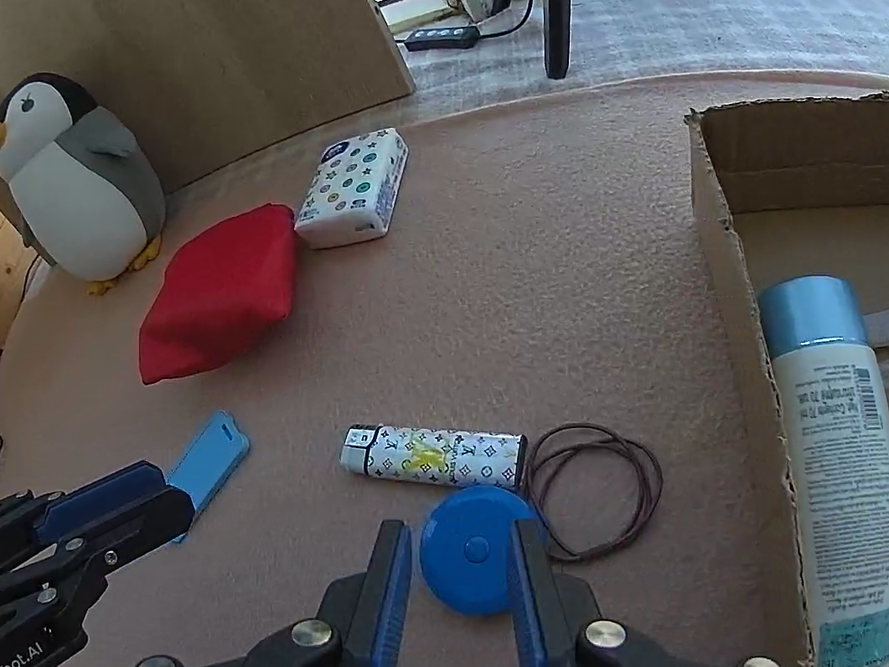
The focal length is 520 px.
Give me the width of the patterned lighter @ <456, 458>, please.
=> 2.2 cm
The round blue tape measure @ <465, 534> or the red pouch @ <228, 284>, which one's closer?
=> the round blue tape measure
